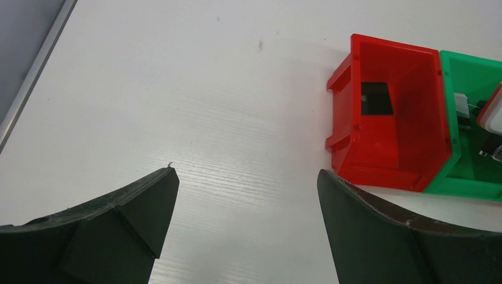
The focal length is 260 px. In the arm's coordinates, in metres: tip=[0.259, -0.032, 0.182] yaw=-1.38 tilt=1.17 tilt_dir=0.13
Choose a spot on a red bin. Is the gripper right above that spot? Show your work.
Red bin: at (388, 143)
Going straight down, the gripper lands at: (232, 197)
Error right in the picture ≈ 0.219 m
Error up in the picture ≈ 0.078 m
Picture right, in the arm's axes = (cos(yaw), sin(yaw)) = (cos(-1.38), sin(-1.38)) = (0.190, -0.982)
Picture up, in the arm's axes = (-sin(yaw), cos(yaw)) = (0.982, 0.190)
Move = error right × picture right + error up × picture up = 0.219 × (0.190, -0.982) + 0.078 × (0.982, 0.190) = (0.118, -0.200) m
Goal = tip + move = (0.259, -0.032) + (0.118, -0.200) = (0.377, -0.232) m
Distance to move = √(0.118² + (-0.200)²) = 0.232 m
Lined up (within 0.02 m)? 0.232 ≥ 0.02, so no
